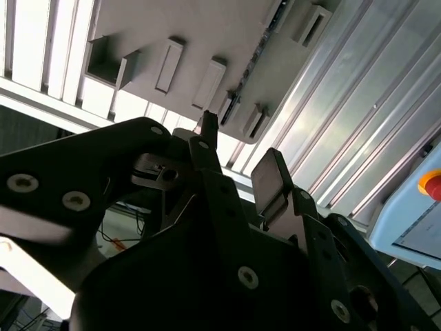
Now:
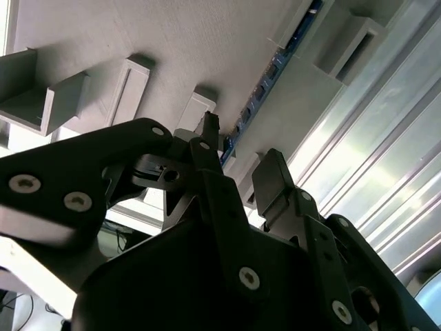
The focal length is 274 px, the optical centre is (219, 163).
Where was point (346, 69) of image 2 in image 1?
[308, 39]
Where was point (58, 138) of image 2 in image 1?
[116, 99]
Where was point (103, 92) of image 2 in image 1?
[150, 64]
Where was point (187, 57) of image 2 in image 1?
[206, 37]
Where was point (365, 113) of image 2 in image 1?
[329, 72]
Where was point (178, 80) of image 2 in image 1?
[200, 53]
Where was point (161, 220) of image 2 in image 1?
hidden
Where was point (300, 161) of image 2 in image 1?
[286, 110]
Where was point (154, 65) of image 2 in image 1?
[185, 43]
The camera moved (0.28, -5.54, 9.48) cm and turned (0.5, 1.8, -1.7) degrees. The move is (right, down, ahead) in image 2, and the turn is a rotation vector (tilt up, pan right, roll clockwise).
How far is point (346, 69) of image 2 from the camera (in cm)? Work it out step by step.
Match in image 1: (308, 39)
Lens distortion: small
Corrected for the turn = (308, 39) rotated by (-0.5, -1.8, 1.7) degrees = (302, 46)
Shift in x = 302 − 346 = -44 px
Pixels from centre = 302 − 219 = 83 px
Depth = (focal length × move right − pixels from centre × move ahead) / shift = (274 × 0.28 − 83 × 9.48) / (-44) = (76.72 − 786.84) / (-44) = -710.12 / (-44) = 16.1 cm
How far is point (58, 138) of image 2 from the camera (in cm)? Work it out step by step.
Match in image 1: (116, 99)
Lens distortion: small
Corrected for the turn = (116, 99) rotated by (-0.5, -1.8, 1.7) degrees = (108, 98)
Shift in x = 108 − 58 = 50 px
Pixels from centre = 108 − 219 = -111 px
Depth = (focal length × move right − pixels from centre × move ahead) / shift = (274 × 0.28 − (-111) × 9.48) / 50 = (76.72 − (-1052.28)) / 50 = 1129 / 50 = 22.6 cm
